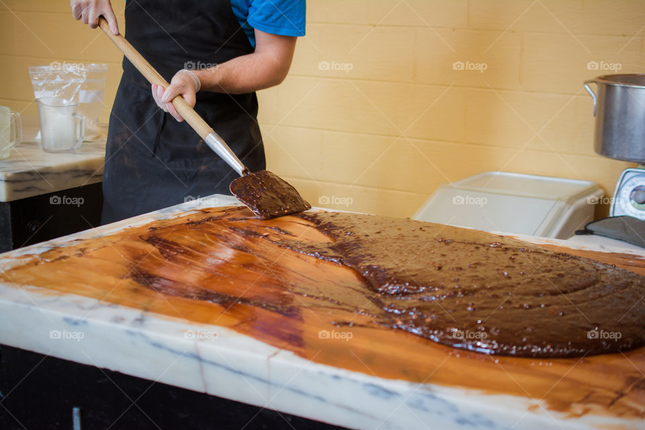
1. The wooden handle near column 156, row 80 width?
0.1 ft wide.
2. How wide does the plastic bag near column 74, row 89 measure?
About 1.0 ft, judging by the image.
3. Let me check the distance from the latex glove near column 176, row 89 to the wooden handle near column 156, row 80.
Close to 0.3 ft.
4. The latex glove near column 176, row 89: how wide?
It measures about 0.3 ft.
